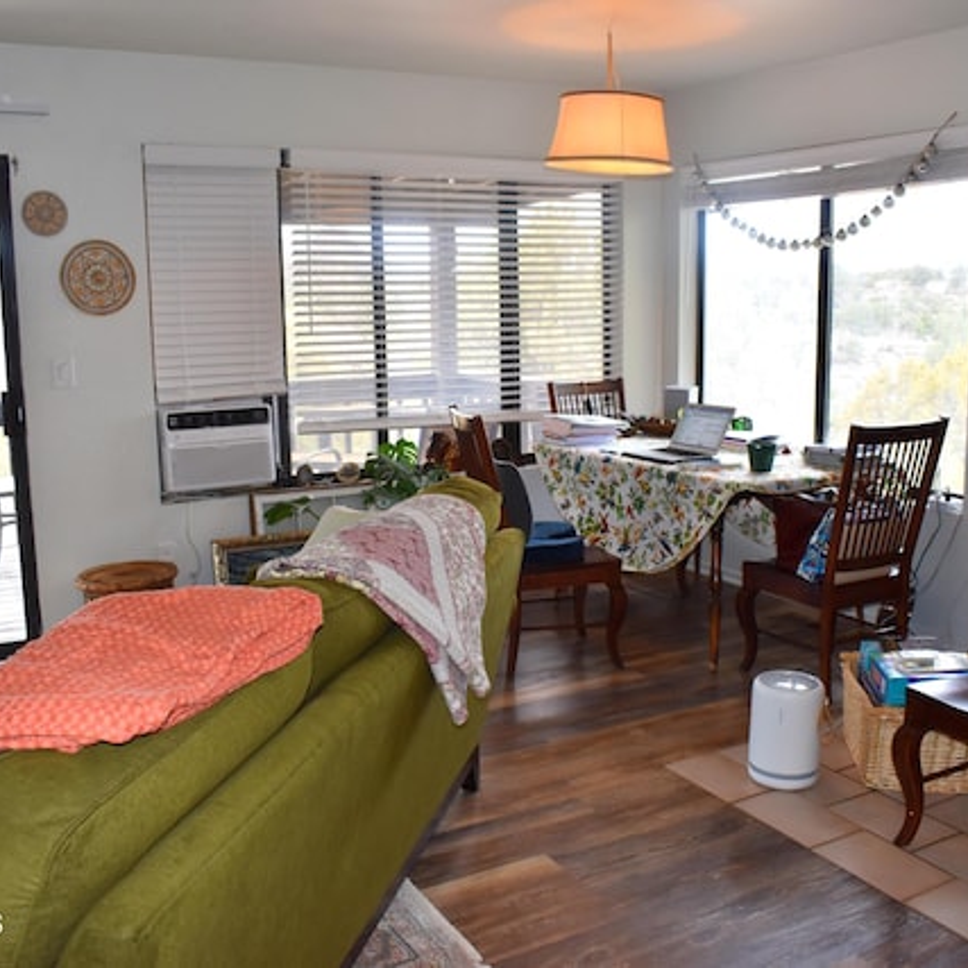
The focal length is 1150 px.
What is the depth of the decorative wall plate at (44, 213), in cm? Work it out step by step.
Opposite edges: (20, 213), (68, 213)
Real size ≈ 19.5 cm
Size in the image = 68 - 20 = 48 px
Distance from the camera = focal length × real size / size in the image = 1150 × 19.5 / 48 = 467.2 cm
